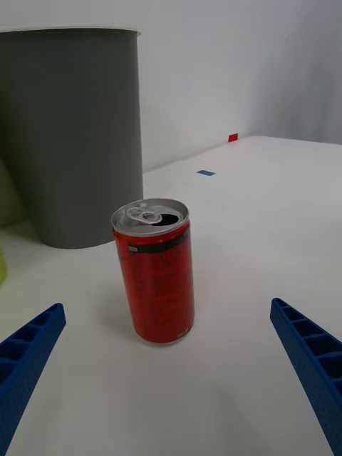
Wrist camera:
Could you tell me whether the can would fit into a gap 2 cm wide? Answer yes or no. -> no
What distance separates the gray bin from the camera? (in cm) A rough figure will do. Reply in plain English. -> The camera is separated from the gray bin by 28 cm.
Before I go further, how long is the can? (in cm) A rough figure will do. Reply in plain English. -> At full length, the can measures close to 11 cm.
